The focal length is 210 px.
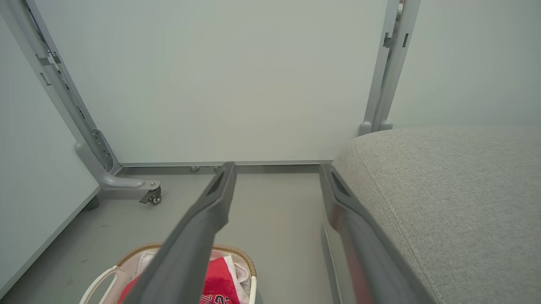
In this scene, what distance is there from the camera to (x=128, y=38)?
0.57 meters

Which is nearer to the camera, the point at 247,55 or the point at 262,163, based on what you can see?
the point at 247,55

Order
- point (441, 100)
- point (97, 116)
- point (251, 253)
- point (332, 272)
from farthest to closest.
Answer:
point (97, 116)
point (441, 100)
point (251, 253)
point (332, 272)

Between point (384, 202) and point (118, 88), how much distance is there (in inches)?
31.51

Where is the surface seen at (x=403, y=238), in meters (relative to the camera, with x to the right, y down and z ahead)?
(0.161, 0.105, 0.246)

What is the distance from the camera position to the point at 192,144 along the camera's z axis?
30.38 inches

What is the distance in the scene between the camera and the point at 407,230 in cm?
24.9

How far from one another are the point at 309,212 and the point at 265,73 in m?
0.46

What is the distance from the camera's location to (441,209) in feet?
0.81

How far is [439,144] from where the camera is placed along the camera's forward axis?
0.35 meters

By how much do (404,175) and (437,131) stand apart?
0.17m

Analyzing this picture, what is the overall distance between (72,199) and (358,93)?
0.95 meters

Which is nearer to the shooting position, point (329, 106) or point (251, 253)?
point (251, 253)

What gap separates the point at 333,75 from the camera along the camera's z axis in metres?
0.62

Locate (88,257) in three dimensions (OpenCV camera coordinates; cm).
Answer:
(-53.7, 31.5, 58.5)

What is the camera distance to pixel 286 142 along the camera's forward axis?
0.76 meters

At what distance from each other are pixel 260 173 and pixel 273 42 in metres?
0.49

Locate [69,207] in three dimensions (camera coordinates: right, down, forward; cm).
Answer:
(-61.1, 17.2, 60.5)

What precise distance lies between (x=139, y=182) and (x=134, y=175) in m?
0.21

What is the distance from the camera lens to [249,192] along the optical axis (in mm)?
777

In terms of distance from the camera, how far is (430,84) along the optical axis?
2.028 ft

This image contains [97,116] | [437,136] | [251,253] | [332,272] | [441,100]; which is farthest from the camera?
[97,116]
